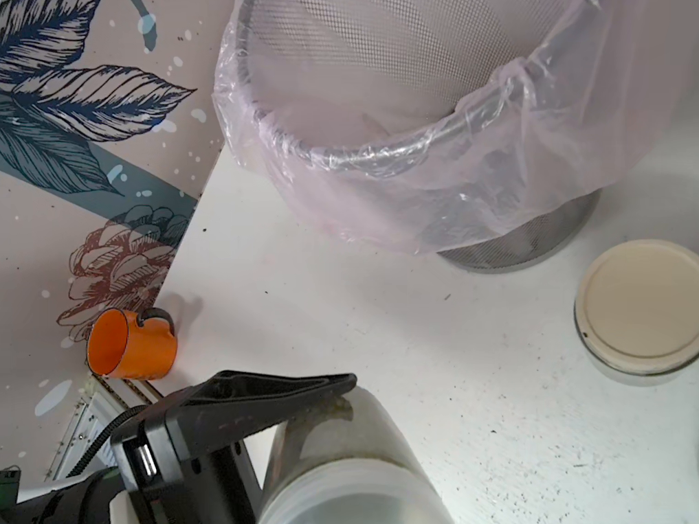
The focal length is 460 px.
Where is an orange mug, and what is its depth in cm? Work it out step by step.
Position in the image: (132, 342)
Opposite edges: (88, 343), (176, 343)
Apparent span = 176 - 88 = 88 px
Physical span ≈ 11.7 cm
Distance from the camera = focal length * physical span / apparent span = 460 * 11.7 / 88 = 61.2 cm
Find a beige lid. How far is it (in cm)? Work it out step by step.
Position in the image: (650, 299)
Opposite edges: (647, 240), (647, 374)
Apparent span = 374 - 240 = 134 px
Physical span ≈ 8.2 cm
Distance from the camera = focal length * physical span / apparent span = 460 * 8.2 / 134 = 28.1 cm
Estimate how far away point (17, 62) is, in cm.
54.6
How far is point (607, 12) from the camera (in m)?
0.19
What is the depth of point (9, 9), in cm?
52.4
